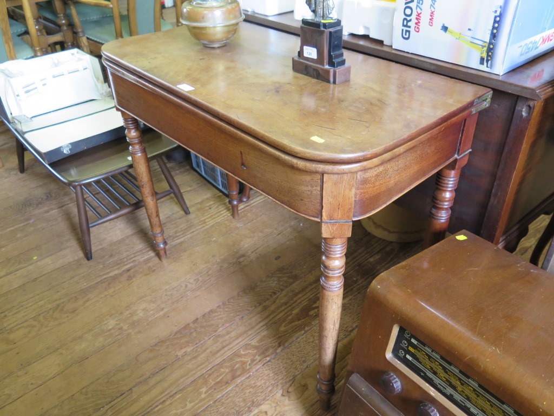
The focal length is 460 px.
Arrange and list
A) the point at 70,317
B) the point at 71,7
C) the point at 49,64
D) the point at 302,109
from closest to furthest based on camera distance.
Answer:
the point at 302,109 < the point at 70,317 < the point at 49,64 < the point at 71,7

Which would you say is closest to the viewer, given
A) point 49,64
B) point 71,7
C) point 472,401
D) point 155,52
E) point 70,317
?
point 472,401

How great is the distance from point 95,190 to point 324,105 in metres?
1.58

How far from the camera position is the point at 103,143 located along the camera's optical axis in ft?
5.94

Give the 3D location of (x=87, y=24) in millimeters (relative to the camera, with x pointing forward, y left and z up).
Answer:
(2939, 1223, 1185)

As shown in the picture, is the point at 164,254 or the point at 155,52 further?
the point at 164,254

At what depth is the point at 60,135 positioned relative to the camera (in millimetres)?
1761

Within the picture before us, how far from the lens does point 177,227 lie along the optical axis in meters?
1.95

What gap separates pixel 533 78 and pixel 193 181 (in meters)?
1.62

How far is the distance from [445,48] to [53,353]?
1428 millimetres

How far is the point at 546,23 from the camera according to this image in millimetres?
1052

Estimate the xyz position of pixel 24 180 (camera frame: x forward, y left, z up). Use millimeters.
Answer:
(2279, 1262, 137)

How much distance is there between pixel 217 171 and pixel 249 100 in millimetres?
1131

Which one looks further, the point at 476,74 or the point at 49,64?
the point at 49,64

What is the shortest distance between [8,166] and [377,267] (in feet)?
6.47

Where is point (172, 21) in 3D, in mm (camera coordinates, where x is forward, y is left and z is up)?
(3504, 805, 1433)

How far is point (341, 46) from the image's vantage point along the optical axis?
3.40 ft

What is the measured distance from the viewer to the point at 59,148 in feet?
5.43

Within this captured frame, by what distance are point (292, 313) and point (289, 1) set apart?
41.5 inches

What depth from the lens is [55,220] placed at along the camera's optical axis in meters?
2.00

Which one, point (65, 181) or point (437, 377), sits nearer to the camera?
point (437, 377)

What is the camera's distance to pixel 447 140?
0.99m

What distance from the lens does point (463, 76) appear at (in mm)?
1043
